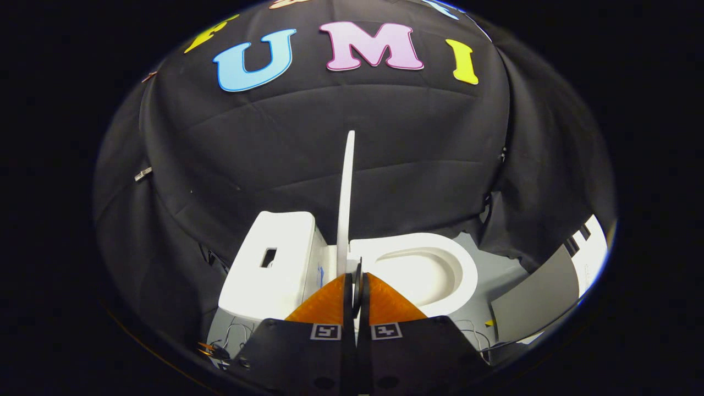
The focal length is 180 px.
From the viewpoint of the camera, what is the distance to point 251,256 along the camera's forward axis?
35.5 cm

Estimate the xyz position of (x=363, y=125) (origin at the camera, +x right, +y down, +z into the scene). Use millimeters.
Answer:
(23, -314, 589)

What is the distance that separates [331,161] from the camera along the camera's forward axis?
660mm

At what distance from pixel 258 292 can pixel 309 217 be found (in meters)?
0.283

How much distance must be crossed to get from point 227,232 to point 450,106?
1.364 meters

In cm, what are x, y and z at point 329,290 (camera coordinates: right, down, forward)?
(-2.0, 7.3, 11.0)

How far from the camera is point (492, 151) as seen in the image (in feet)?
2.388

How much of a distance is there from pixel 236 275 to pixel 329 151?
0.552 metres

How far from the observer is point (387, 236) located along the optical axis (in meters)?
1.016

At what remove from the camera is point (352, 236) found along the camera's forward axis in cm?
95.1

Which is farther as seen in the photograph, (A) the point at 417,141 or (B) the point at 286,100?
(A) the point at 417,141

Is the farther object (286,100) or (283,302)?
(286,100)

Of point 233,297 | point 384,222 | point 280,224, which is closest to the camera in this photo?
point 233,297

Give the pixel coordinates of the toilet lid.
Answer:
[346,203]

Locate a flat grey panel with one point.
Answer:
[536, 300]

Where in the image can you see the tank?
(269, 264)

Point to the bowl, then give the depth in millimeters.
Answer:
[423, 269], 608 millimeters

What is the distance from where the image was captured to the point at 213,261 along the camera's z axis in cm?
101.6

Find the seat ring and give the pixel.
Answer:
(467,275)

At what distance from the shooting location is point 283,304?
248 millimetres

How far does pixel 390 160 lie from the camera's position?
2.297ft

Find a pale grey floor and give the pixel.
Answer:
[495,280]

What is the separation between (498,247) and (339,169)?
1.296m
